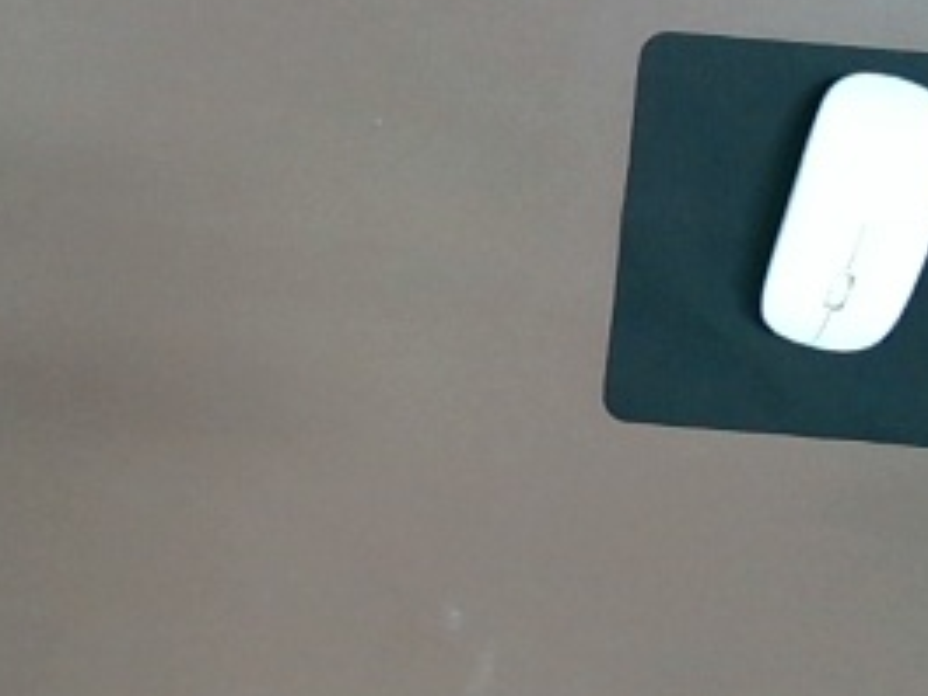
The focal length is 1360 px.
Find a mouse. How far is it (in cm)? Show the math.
Position in the image: (870, 187)
Edge pixels: (821, 347), (906, 77)
Apparent size = sqrt((906 - 821)**2 + (347 - 77)**2) = 283 px
Actual size ~ 11.2 cm
Depth = focal length * actual size / apparent size = 1360 * 11.2 / 283 = 53.8 cm
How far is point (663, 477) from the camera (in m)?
0.576
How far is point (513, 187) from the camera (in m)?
0.557
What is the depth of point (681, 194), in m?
0.554
